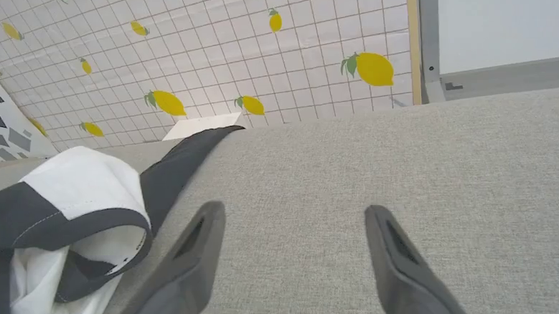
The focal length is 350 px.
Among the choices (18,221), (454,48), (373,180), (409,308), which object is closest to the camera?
(409,308)

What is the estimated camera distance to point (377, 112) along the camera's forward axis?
1.271 feet

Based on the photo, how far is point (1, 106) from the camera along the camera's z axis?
117.7 centimetres

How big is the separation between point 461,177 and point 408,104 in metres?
0.61

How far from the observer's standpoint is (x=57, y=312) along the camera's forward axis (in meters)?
0.23

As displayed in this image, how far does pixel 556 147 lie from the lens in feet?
0.87

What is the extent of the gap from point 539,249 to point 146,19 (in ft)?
2.96

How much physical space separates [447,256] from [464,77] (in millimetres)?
851

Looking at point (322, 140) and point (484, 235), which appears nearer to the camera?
point (484, 235)

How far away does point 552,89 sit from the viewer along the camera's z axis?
0.34 m

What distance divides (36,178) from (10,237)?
0.148ft

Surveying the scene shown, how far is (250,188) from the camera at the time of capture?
0.32 metres

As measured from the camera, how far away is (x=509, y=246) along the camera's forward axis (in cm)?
20.6

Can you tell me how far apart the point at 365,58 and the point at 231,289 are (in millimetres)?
675

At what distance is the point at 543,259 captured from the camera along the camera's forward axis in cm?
19.4

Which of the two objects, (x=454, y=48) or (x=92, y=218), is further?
(x=454, y=48)

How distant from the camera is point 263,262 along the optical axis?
24.4cm

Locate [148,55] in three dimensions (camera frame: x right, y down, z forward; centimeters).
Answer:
(-33.9, -26.0, 92.8)

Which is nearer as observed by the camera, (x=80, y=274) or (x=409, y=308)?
(x=409, y=308)

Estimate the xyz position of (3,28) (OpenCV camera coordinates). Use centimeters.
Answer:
(-76.2, -35.7, 98.0)

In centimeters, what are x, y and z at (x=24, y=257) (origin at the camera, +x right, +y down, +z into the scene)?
(-16.5, 6.5, 22.1)

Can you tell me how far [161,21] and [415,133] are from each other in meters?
0.73

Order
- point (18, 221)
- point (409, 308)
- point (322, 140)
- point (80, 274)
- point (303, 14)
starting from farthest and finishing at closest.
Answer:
point (303, 14) → point (322, 140) → point (80, 274) → point (18, 221) → point (409, 308)
